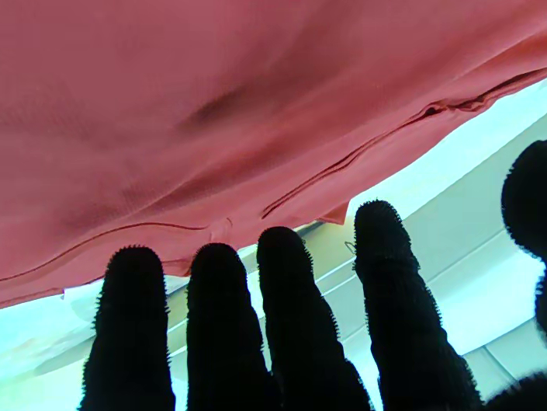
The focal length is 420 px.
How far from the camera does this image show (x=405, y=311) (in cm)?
10.9

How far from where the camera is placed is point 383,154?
0.323m

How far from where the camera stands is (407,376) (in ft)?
0.319

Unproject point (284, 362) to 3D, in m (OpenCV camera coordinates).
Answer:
(0.003, 0.039, 0.106)

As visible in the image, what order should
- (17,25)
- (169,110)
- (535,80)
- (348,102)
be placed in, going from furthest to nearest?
(535,80) → (348,102) → (169,110) → (17,25)

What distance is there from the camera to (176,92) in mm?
148

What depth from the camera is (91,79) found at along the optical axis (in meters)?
0.127

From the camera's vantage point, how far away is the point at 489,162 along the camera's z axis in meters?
0.381

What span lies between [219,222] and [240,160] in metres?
0.093

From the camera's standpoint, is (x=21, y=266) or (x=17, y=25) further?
(x=21, y=266)

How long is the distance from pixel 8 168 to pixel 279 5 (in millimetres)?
105

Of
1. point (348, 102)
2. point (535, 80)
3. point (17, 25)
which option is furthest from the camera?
point (535, 80)

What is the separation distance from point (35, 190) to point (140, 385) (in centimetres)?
10.7

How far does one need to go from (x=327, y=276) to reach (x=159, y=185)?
24.1cm

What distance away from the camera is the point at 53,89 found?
12.5cm

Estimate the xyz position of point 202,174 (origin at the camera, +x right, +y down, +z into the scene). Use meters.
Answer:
(-0.035, -0.016, 0.222)

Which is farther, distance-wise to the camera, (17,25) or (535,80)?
(535,80)

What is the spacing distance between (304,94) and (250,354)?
120mm

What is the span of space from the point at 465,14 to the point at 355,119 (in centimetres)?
7.7

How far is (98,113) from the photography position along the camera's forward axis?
14.3 centimetres

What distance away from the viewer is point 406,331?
10.5cm

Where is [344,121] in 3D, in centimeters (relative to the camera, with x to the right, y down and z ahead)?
(4.0, -4.6, 23.2)

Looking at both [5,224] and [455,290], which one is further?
[455,290]
